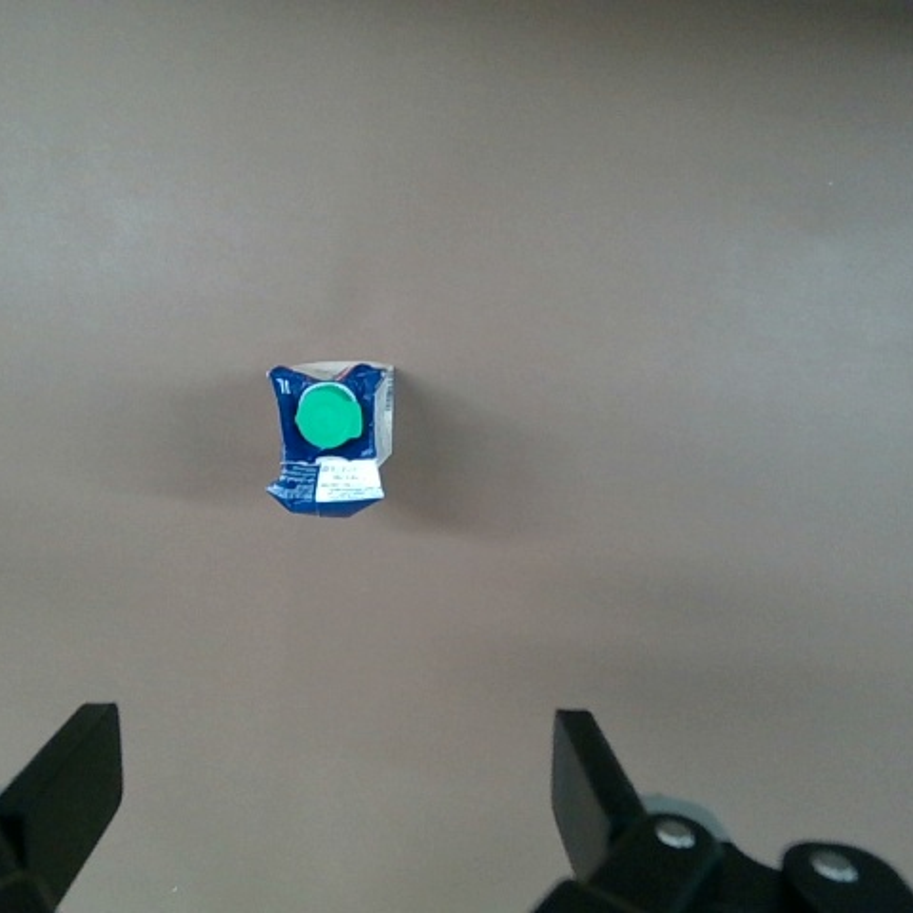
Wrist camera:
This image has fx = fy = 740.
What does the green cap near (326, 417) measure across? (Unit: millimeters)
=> 34 mm.
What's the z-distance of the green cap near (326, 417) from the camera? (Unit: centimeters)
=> 38.1 cm.
